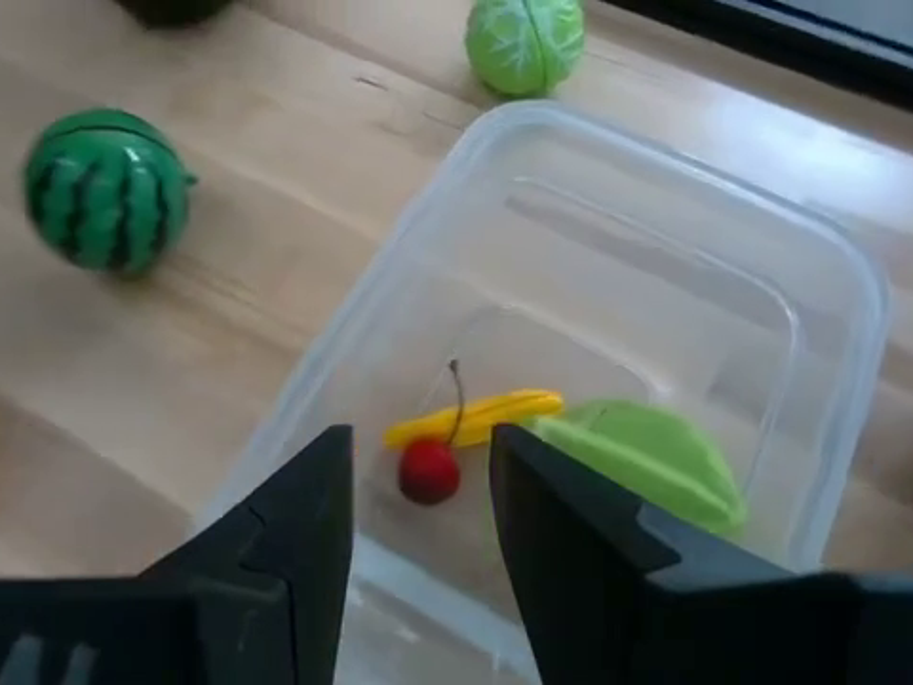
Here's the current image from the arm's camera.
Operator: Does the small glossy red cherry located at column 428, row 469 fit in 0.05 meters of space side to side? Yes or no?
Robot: Yes.
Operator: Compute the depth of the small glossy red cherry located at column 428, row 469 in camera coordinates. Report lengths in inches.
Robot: About 8.6 inches.
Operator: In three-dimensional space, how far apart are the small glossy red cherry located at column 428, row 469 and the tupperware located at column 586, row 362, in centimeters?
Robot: About 7.8 centimeters.
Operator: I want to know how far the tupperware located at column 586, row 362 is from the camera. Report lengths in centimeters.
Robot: About 24.3 centimeters.
